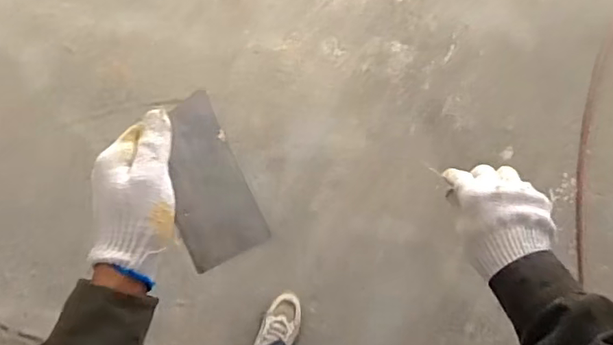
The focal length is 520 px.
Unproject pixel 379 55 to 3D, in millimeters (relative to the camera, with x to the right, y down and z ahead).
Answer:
(220, -351, 1578)

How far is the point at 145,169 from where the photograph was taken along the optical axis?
396 millimetres

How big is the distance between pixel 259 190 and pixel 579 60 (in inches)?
41.59

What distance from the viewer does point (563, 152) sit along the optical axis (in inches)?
61.81

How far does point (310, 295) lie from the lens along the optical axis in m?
1.450

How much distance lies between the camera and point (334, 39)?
157.9cm

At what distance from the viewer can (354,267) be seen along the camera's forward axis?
1.461m

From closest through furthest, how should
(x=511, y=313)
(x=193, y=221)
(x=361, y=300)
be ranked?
(x=193, y=221), (x=511, y=313), (x=361, y=300)

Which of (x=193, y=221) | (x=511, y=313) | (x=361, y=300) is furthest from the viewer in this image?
(x=361, y=300)

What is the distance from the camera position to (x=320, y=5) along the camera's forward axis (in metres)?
1.587

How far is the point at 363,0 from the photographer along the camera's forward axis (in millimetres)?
1603

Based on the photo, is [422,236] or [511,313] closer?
[511,313]

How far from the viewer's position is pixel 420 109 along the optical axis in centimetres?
155.2

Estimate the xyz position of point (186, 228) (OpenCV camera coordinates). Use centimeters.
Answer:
(-9.9, 4.6, 43.2)

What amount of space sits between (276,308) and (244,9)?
87.5 centimetres

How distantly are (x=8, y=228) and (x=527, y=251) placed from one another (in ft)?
4.472

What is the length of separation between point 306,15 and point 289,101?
0.277m

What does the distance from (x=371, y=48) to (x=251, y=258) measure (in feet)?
2.355

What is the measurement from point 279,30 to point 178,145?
3.925ft

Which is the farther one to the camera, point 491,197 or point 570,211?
point 570,211

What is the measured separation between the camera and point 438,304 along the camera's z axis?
145.1 cm

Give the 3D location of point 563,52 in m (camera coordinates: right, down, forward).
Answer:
(0.791, -0.370, 1.612)

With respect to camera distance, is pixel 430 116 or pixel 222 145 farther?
pixel 430 116
